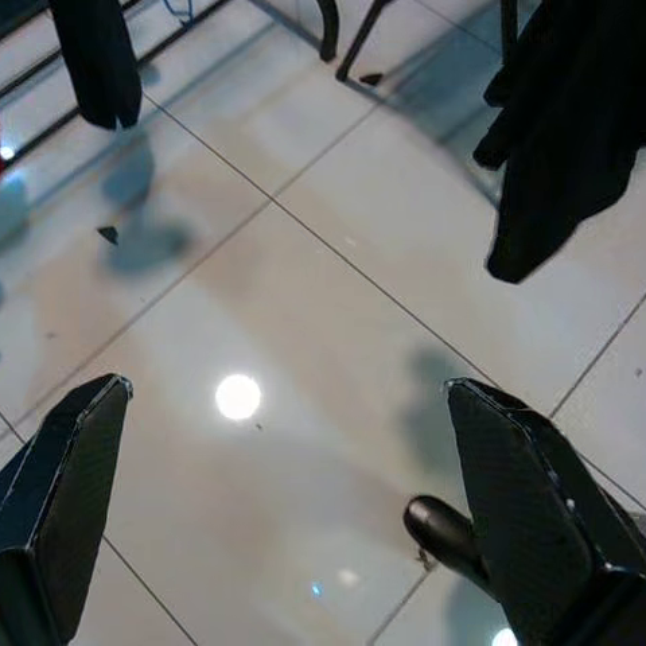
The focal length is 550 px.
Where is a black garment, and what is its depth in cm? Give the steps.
Position in the image: (115, 84)
Opposite edges: (69, 69), (132, 52)
Apparent size = sqrt((132 - 69)^2 + (69 - 52)^2) = 65 px
Actual size ≈ 7.6 cm
Distance from the camera = focal length * actual size / apparent size = 550 * 7.6 / 65 = 64.3 cm
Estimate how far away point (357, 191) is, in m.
0.91
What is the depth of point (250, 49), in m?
1.02
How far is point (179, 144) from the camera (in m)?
0.94
